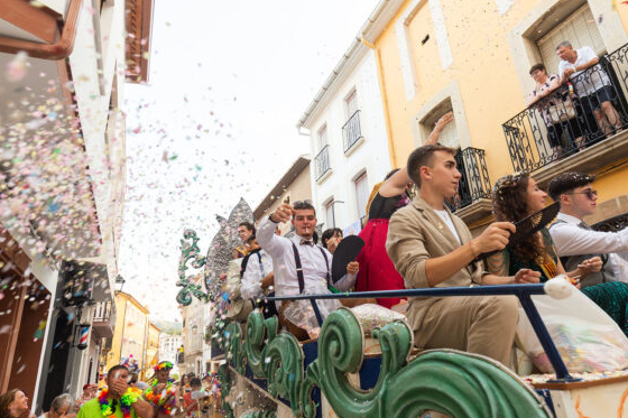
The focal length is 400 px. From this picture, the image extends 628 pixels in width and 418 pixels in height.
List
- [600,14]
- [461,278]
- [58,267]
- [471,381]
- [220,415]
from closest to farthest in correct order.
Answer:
[471,381] → [461,278] → [600,14] → [58,267] → [220,415]

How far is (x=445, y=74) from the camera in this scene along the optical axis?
962 cm

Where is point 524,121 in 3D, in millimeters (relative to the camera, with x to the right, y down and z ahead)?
(4051, -1670, 7444)

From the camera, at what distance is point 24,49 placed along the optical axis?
2.40m

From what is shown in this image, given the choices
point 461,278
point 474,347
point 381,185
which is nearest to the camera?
point 474,347

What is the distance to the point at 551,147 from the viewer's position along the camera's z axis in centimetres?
682

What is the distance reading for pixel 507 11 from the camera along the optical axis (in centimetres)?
818

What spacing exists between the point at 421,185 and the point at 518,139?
20.6ft

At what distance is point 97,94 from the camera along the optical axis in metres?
4.69

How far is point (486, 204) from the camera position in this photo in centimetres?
786

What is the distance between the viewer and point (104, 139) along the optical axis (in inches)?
237

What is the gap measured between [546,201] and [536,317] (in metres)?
5.44

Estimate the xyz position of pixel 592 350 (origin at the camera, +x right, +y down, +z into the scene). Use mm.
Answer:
(1002, 508, 1359)

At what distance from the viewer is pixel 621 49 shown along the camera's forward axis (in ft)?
19.3

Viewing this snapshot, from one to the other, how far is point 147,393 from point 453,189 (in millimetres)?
5319

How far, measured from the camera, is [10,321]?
5.90 metres

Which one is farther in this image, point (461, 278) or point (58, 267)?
point (58, 267)

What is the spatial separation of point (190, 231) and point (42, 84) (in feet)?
15.6

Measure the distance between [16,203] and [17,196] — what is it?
15 centimetres

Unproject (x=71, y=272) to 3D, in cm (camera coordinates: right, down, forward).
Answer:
(-596, 159, 1011)

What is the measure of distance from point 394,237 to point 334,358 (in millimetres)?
680

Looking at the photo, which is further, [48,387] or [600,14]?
[48,387]

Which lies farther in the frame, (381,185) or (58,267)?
(58,267)
